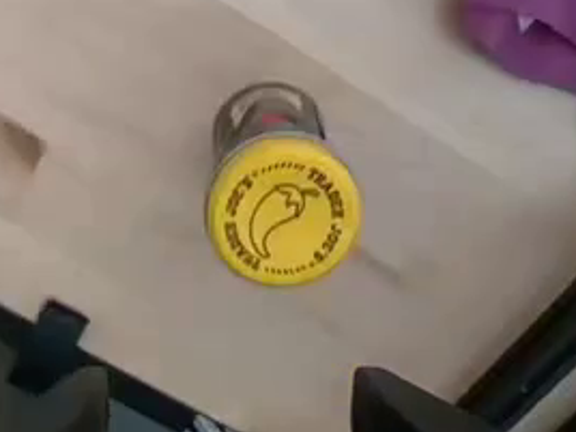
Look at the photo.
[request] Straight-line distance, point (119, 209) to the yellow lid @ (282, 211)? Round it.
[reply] Around 5in
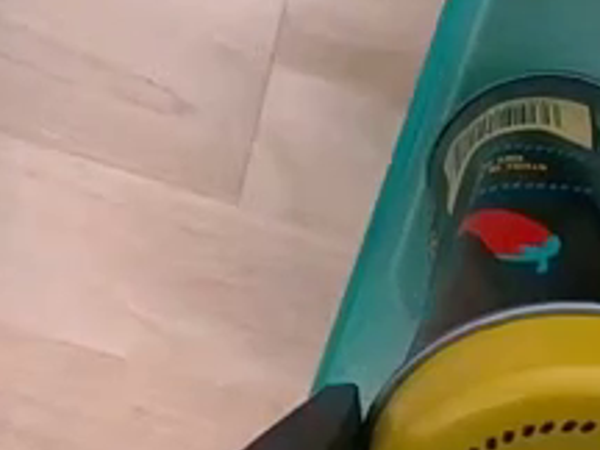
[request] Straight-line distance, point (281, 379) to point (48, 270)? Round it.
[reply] Around 2in
